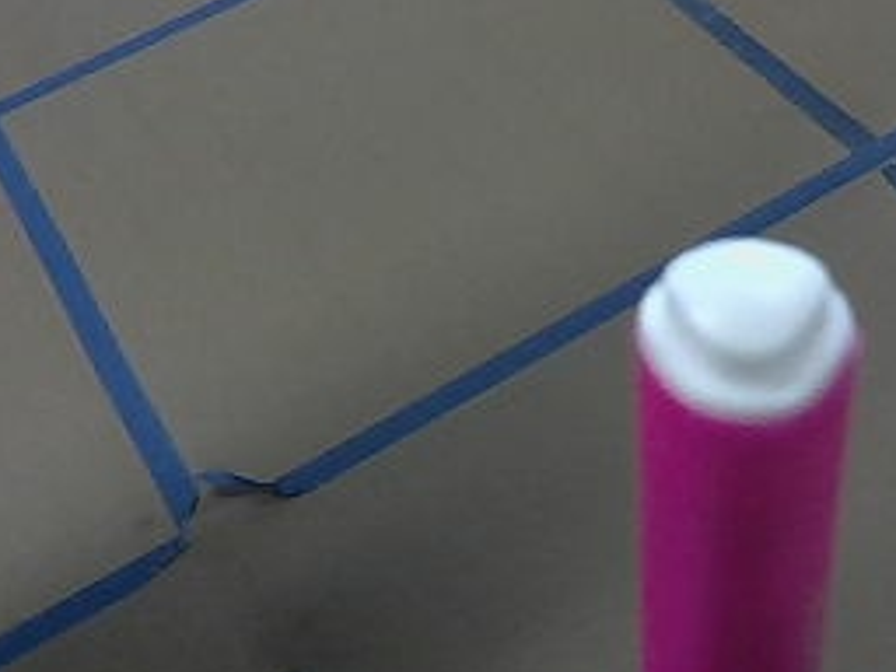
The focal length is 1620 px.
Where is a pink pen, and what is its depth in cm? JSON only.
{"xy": [750, 348], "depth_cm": 10.6}
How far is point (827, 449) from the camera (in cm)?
11.1
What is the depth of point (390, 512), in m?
0.435
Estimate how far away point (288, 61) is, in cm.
59.5
